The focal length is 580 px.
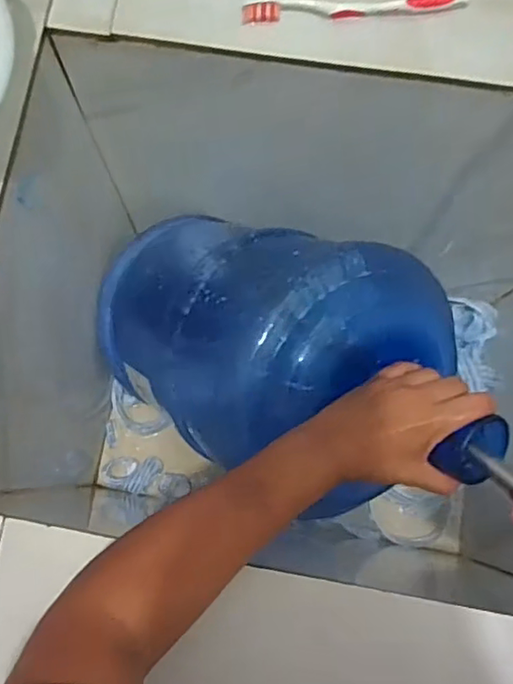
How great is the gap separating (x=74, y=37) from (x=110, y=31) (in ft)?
0.121

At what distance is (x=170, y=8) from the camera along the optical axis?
51.5 centimetres

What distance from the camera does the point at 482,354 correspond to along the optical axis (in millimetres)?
867

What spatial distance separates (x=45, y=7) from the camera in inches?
20.55

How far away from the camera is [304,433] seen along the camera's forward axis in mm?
426

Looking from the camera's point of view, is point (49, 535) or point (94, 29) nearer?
point (49, 535)

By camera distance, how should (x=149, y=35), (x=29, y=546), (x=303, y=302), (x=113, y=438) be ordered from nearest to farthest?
(x=29, y=546) < (x=303, y=302) < (x=149, y=35) < (x=113, y=438)

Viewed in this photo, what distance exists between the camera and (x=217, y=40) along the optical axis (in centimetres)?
51.5

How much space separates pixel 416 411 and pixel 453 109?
0.334m

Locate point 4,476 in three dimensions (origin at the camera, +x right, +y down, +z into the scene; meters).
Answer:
(-0.248, 0.133, 0.528)

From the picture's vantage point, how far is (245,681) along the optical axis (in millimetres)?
406

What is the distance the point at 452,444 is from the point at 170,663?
0.847ft

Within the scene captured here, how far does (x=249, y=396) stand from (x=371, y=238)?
335mm

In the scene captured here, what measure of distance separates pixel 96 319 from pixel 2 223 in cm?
25.0

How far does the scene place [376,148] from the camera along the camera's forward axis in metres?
0.662

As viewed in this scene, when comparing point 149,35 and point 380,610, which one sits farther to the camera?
point 149,35

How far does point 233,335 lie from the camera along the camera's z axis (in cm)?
49.7

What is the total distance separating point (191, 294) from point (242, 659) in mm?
322

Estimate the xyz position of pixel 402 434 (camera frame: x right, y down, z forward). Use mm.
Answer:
(99, 69, 424)

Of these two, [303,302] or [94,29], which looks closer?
[303,302]

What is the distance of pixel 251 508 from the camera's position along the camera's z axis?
1.236 ft

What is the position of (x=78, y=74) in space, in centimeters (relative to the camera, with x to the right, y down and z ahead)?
(-17.5, -25.2, 56.6)

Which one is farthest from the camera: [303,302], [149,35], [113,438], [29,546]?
[113,438]
